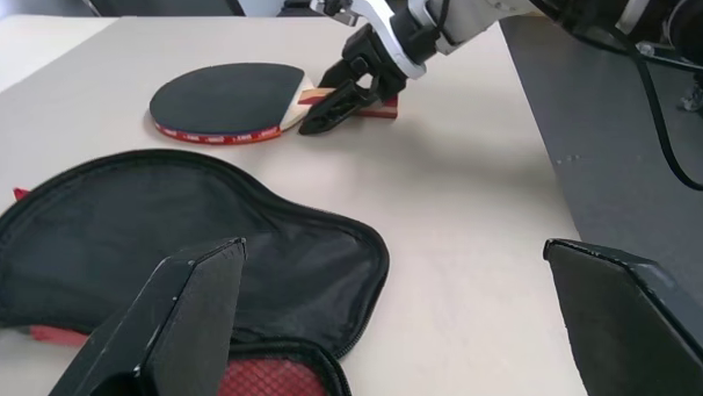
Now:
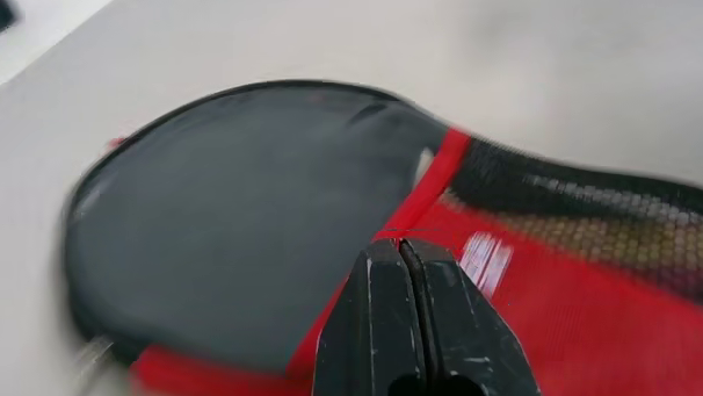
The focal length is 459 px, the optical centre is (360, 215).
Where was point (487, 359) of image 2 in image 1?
on the gripper
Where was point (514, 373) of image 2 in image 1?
on the gripper
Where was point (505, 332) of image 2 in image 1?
on the gripper
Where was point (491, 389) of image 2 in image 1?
on the gripper
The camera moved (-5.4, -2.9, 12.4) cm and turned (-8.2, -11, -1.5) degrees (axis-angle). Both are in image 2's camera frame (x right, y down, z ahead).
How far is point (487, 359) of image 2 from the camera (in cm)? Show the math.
Same point in image 1: it moves with the camera, so can't triangulate
Estimated depth ≈ 6.2 cm
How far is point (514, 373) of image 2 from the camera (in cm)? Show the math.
Same point in image 1: it moves with the camera, so can't triangulate
Estimated depth ≈ 6.1 cm
